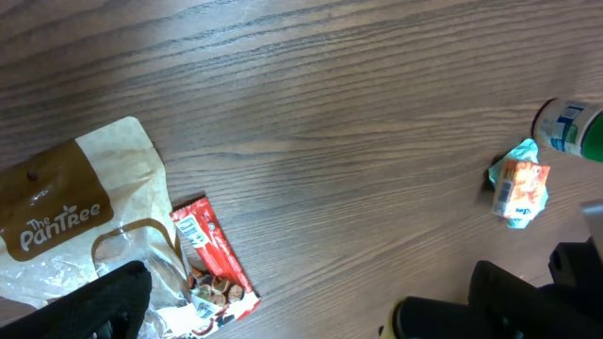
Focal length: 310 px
how far forward along the gripper's pointing direction is the orange snack packet relative to the finger tips
(1) 0.270 meters
(2) 0.132 meters
Answer: 1
is the orange snack packet left of the jaws
(1) No
(2) Yes
Answer: 1
